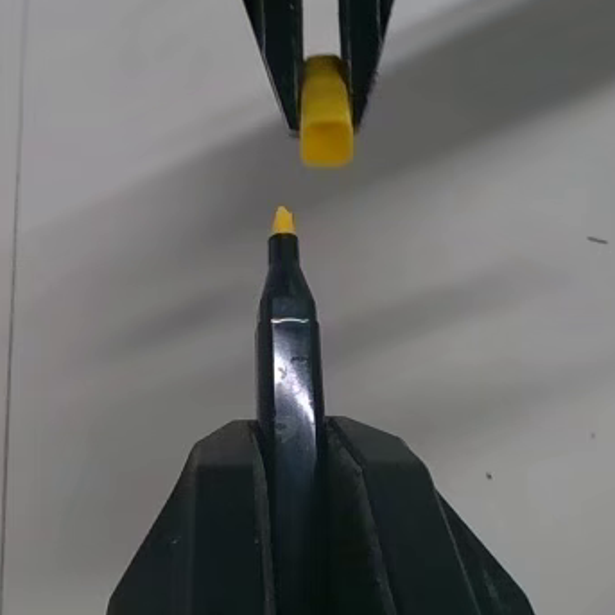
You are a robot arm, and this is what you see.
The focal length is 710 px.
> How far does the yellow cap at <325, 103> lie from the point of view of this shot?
Approximately 15.0 centimetres.
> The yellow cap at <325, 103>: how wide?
Best guess: 1.0 centimetres.
